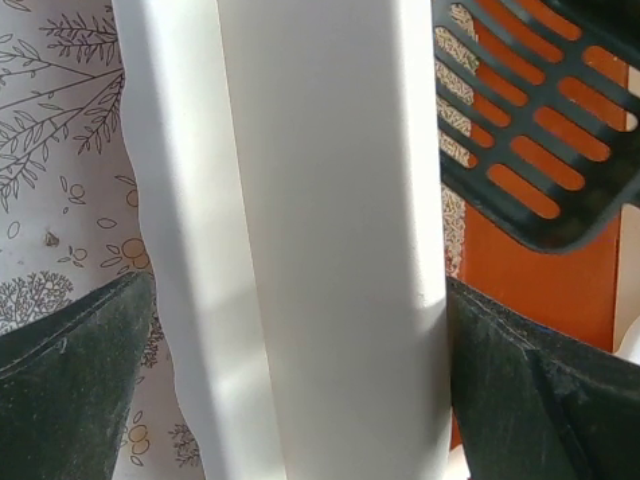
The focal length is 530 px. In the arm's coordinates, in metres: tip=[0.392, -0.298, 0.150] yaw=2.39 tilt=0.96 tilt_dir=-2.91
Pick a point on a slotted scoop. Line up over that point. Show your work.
Slotted scoop: at (555, 147)
Where the gripper would land: (291, 286)
Gap right in the image ≈ 0.130 m
Gap up in the image ≈ 0.041 m
Image right, in the arm's axes = (cos(yaw), sin(yaw)) = (cos(2.39), sin(2.39)) = (-0.731, 0.683)
Image up, in the arm's axes = (-sin(yaw), cos(yaw)) = (-0.683, -0.731)
Move = gap right * image right + gap up * image up = 0.130 * (-0.731, 0.683) + 0.041 * (-0.683, -0.731) = (-0.123, 0.059) m
New position = tip + move = (0.392, -0.298) + (-0.123, 0.059) = (0.269, -0.239) m
Distance to move = sqrt((-0.123)^2 + 0.059^2) = 0.136 m
Lined up already (within 0.02 m)? 0.136 >= 0.02, so no
